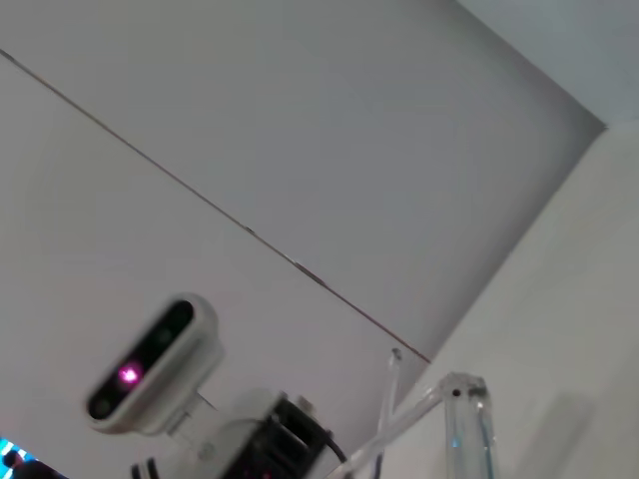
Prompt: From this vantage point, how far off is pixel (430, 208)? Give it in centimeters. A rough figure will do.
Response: 74 cm

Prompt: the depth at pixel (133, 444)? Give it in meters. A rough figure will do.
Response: 0.74 m

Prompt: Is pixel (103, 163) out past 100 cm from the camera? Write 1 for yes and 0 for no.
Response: 0

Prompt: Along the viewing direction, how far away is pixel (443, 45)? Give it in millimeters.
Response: 720 mm

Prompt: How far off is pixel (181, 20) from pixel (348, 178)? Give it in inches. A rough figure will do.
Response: 10 in

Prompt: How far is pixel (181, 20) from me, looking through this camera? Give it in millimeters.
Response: 693 mm

